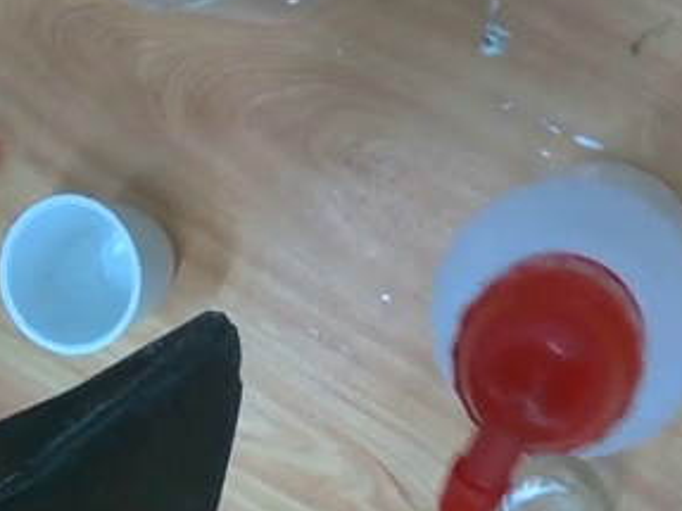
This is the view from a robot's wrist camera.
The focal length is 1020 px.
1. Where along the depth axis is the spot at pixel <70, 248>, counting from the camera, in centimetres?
Around 32.8 cm.
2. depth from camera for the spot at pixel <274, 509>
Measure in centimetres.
Its depth is about 34.3 cm.
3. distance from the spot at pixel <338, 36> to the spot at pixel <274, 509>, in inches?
Approximately 6.0 in.
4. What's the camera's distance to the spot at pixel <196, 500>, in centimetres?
I'd say 13.3 cm.
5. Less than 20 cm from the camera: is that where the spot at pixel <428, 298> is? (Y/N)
N
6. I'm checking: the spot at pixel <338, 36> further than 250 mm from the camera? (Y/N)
Y
